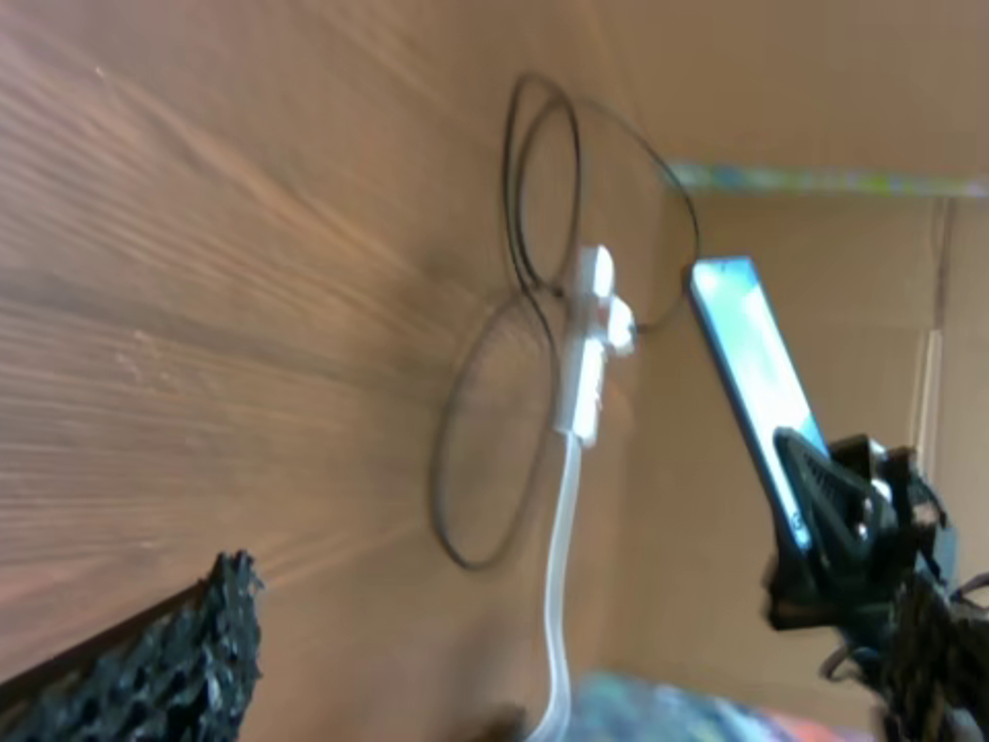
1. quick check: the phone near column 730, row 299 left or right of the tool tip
Right
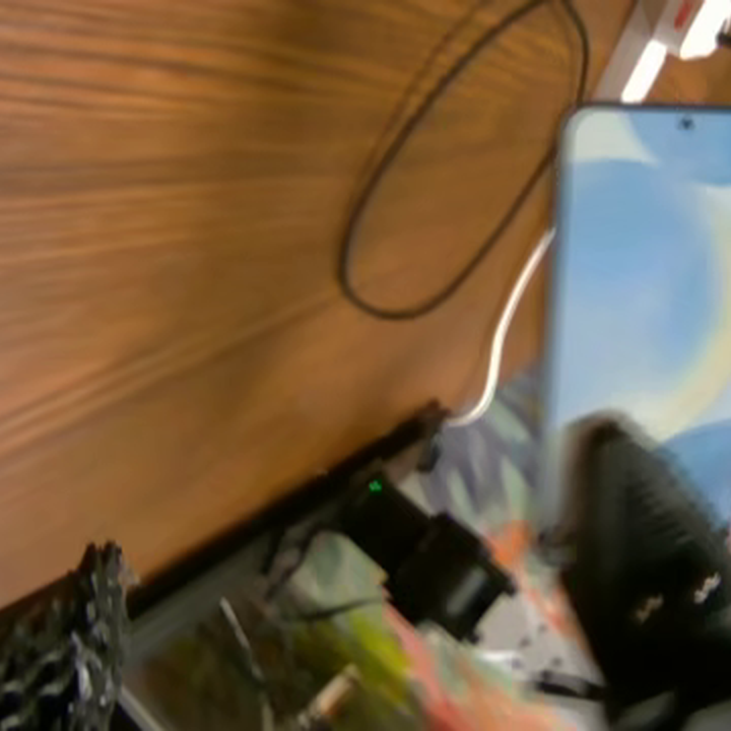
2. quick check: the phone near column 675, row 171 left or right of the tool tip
Right
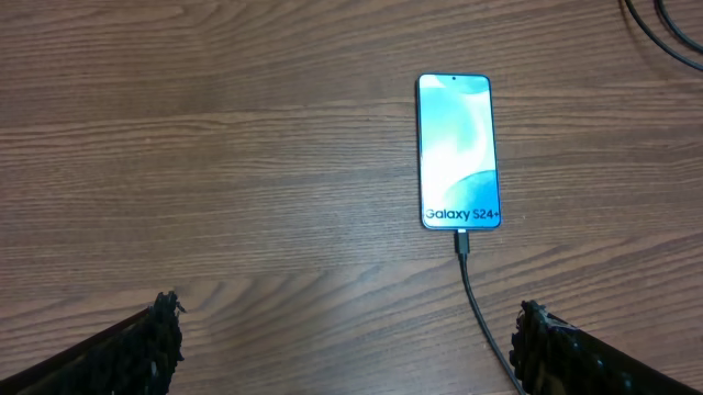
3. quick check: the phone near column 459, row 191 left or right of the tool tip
Right
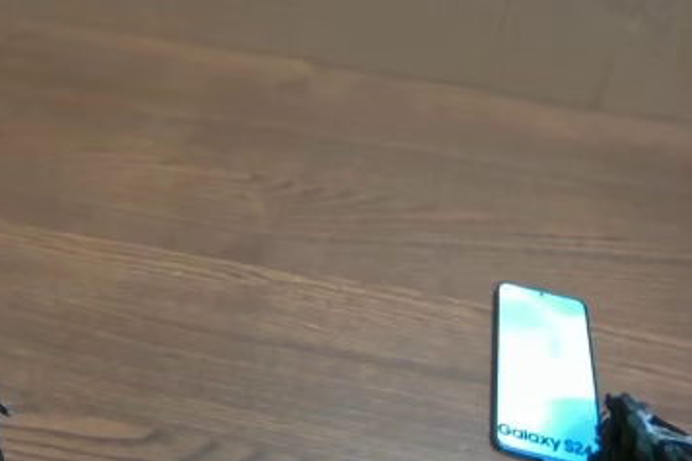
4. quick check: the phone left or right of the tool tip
Right
